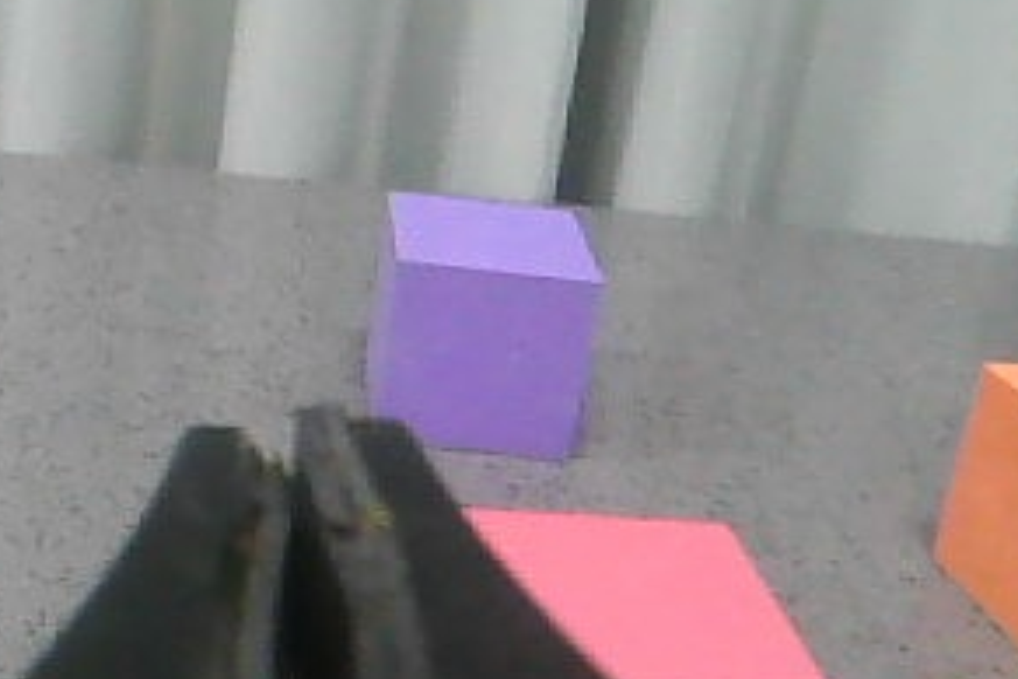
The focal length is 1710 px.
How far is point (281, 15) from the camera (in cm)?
71.6
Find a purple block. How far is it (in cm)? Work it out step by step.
Position in the image: (491, 316)
Endpoints: (468, 450), (502, 204)
Span in pixels = √((502 − 468)² + (450 − 204)²) = 248 px
Real span ≈ 7.7 cm
Distance from the camera = focal length × real span / span in pixels = 1710 × 7.7 / 248 = 53.1 cm
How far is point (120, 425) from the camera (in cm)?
50.6
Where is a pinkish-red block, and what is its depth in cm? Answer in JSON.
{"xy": [669, 624], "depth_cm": 32.6}
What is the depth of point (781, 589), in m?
0.460
